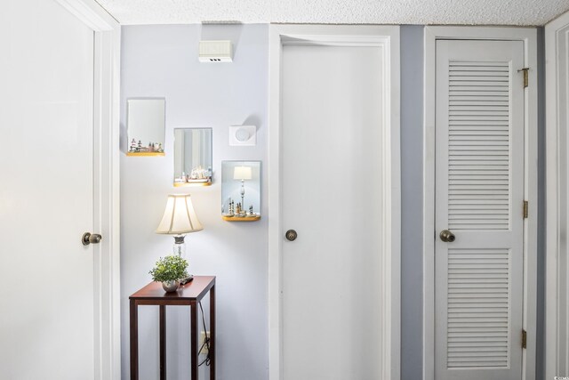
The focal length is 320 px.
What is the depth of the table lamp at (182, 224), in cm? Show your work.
Edge pixels: (181, 193), (181, 257)
Physical size: about 33.2 cm
Size in pixels = 257 - 193 = 64 px
Distance from the camera = focal length * physical size / size in pixels = 320 * 33.2 / 64 = 166.0 cm
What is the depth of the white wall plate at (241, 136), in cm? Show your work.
Edge pixels: (229, 135), (256, 135)
Physical size: about 15.6 cm
Size in pixels = 256 - 229 = 27 px
Distance from the camera = focal length * physical size / size in pixels = 320 * 15.6 / 27 = 184.9 cm
